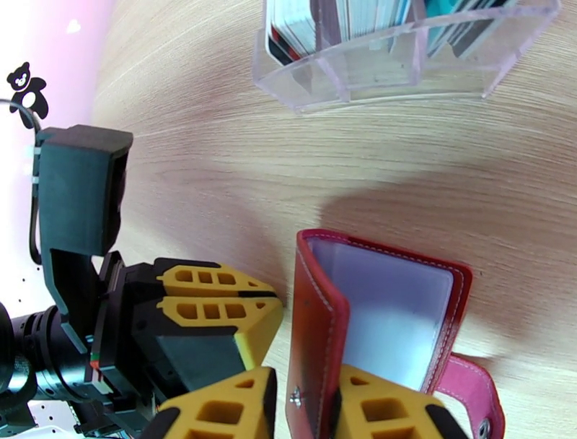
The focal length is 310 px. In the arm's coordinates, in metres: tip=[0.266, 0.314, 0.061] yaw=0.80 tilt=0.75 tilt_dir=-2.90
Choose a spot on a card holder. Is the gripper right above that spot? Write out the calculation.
Card holder: pixel (377, 308)
Spot straight below the gripper: (368, 328)
Offset right in the image ≈ 0.004 m
Offset up in the image ≈ 0.011 m
Image right, in the arm's axes = (cos(yaw), sin(yaw)) = (cos(0.80), sin(0.80)) = (0.697, 0.717)
Image up, in the arm's axes = (-sin(yaw), cos(yaw)) = (-0.717, 0.697)
Move = offset right * image right + offset up * image up = 0.004 * (0.697, 0.717) + 0.011 * (-0.717, 0.697) = (-0.005, 0.011) m
Goal = tip + move = (0.266, 0.314) + (-0.005, 0.011) = (0.261, 0.325) m
Distance to move = sqrt((-0.005)^2 + 0.011^2) = 0.012 m
Lined up (within 0.02 m)? 0.012 < 0.02, so yes
